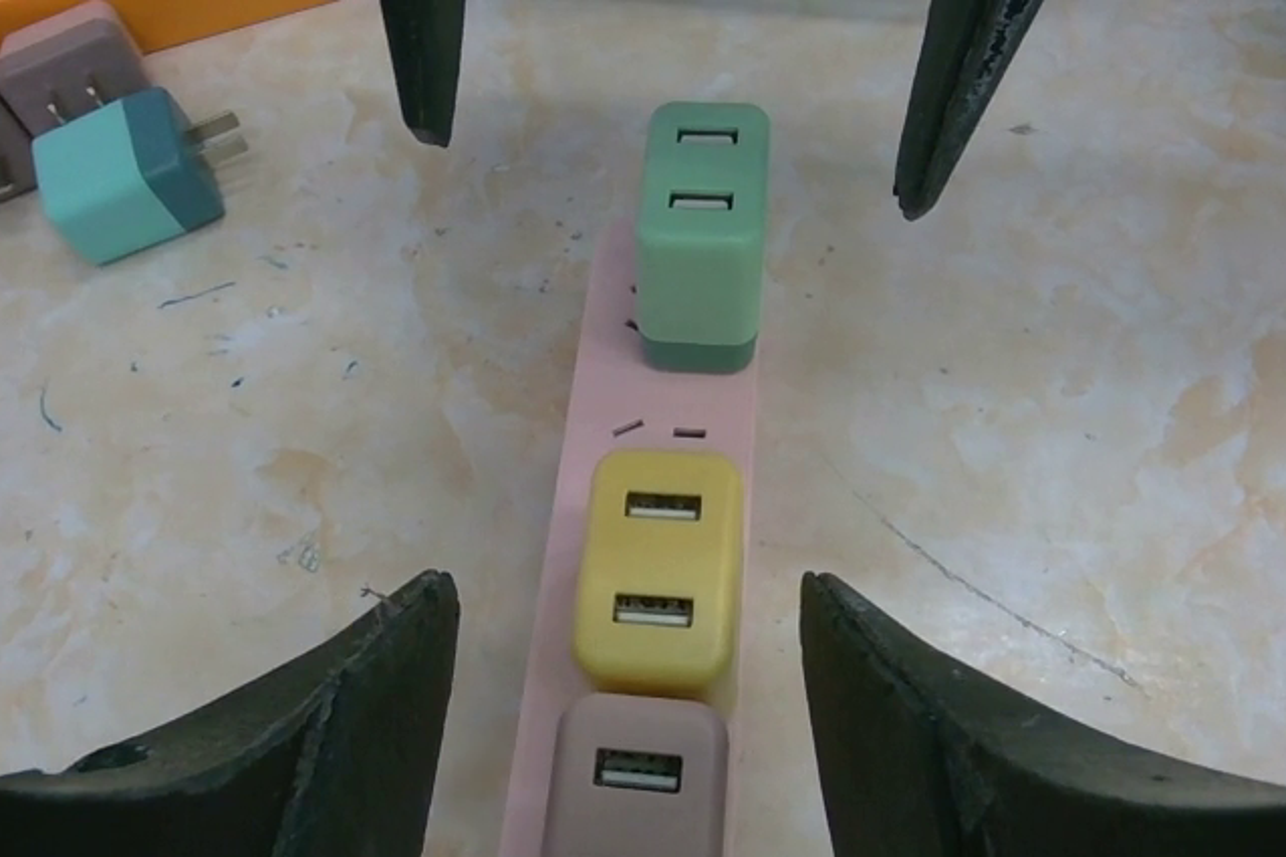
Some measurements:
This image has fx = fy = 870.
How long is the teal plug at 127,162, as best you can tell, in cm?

About 6.4 cm

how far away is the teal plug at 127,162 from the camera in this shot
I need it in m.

About 0.260 m

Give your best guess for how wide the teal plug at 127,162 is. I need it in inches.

About 1.7 in

